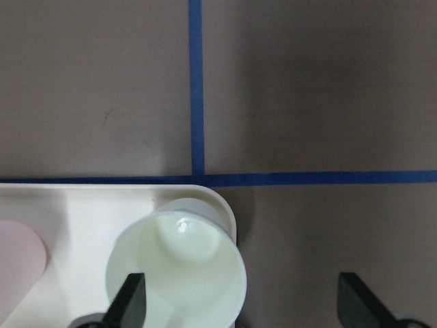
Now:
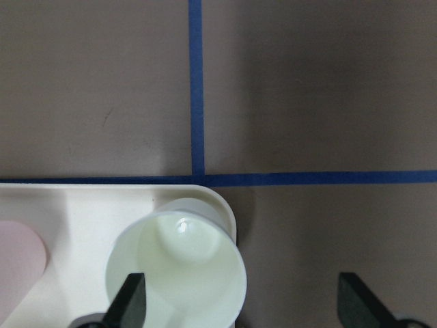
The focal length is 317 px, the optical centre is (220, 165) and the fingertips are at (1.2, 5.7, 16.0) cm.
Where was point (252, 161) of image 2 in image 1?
[252, 161]
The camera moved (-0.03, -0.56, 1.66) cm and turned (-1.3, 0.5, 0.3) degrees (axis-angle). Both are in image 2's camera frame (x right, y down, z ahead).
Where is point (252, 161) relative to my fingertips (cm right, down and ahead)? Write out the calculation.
In image 1: (252, 161)
Lens distortion: small
Without the rotation = (252, 161) rotated by (1.3, -0.5, -0.3) degrees = (249, 154)
Parallax in y = 154 - 161 = -7 px, too small to triangulate
Estimated depth: about 22.8 cm
Right of the camera = (x - centre x) * depth / focal length = (252 - 220) * 22.8 / 317 = 2.3 cm
Down from the camera = (y - centre y) * depth / focal length = (161 - 165) * 22.8 / 317 = -0.3 cm
From the fingertips = (right, down, depth) - fingertips = (2.3, -0.3, 22.8) - (1.2, 5.7, 16.0) = (1.1, -6.0, 6.8) cm
Would the fingertips close on that exact spot? no
